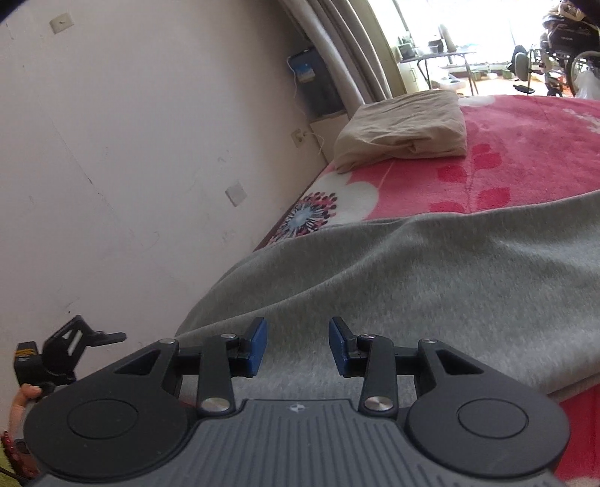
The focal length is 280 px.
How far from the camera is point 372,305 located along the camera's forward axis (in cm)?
21.5

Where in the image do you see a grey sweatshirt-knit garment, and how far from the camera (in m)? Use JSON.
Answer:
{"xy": [431, 285], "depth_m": 0.198}

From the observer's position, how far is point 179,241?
39.27 inches

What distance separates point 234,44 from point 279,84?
33.1 centimetres

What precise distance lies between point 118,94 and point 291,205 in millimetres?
966

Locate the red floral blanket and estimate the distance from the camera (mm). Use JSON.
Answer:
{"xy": [525, 150], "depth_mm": 284}

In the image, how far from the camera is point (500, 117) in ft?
1.203

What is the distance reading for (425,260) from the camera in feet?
0.690

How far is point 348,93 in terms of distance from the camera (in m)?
1.214

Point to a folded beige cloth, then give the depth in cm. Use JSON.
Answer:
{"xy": [405, 131], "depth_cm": 36.7}

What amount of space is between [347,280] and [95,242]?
0.897 m

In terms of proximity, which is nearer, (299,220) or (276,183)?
(299,220)

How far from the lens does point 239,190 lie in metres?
1.172

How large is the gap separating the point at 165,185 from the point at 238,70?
64.7 cm

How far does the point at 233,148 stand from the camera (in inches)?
44.25

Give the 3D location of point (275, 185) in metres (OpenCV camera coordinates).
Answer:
(-0.106, -0.345, 1.319)

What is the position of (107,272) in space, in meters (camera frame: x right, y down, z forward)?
(-0.657, 0.056, 0.803)

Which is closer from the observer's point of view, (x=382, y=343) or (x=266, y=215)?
(x=382, y=343)

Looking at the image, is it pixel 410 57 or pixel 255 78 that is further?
pixel 410 57

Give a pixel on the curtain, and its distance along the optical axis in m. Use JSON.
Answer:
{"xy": [349, 49], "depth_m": 1.140}

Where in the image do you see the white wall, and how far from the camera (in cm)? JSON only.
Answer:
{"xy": [131, 150], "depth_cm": 80.9}

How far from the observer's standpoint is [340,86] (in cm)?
120.0
